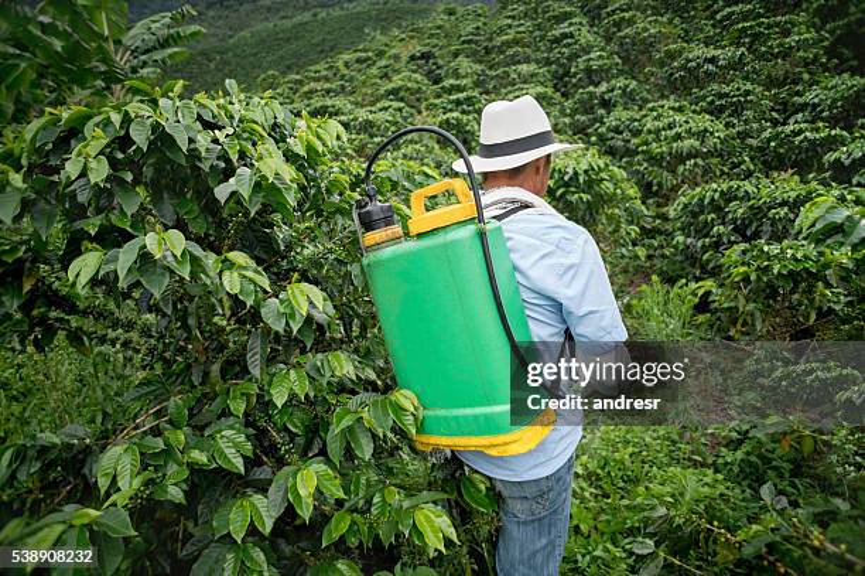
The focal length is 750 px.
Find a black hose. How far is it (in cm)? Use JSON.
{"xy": [479, 217], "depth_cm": 134.2}
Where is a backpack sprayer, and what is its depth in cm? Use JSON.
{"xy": [450, 313], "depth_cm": 135.0}
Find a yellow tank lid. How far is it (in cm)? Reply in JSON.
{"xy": [441, 212], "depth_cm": 133.5}
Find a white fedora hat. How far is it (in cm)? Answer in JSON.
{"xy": [512, 136], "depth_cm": 160.4}
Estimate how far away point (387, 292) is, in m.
1.374
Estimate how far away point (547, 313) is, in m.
1.518
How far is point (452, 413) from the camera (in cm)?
139.6
